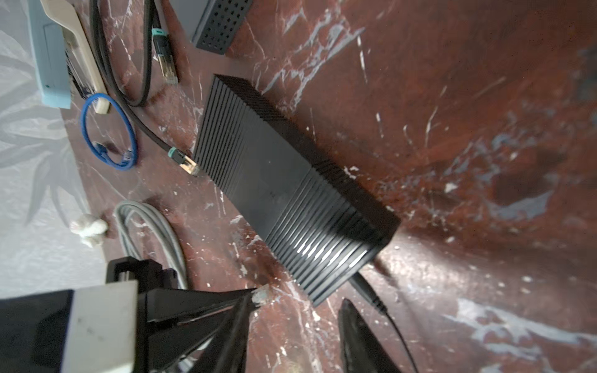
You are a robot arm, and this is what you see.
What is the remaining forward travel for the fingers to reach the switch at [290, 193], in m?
0.046 metres.
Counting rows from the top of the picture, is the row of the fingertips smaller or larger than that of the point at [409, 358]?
Smaller.
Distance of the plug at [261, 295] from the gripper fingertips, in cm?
8.7 centimetres.
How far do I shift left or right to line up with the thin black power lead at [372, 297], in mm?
Right 47 millimetres.
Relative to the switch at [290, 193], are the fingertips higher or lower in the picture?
Lower.
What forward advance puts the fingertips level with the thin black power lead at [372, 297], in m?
0.018 metres.
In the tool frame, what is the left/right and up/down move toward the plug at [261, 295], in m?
Left 0.023 metres / down 0.063 metres.
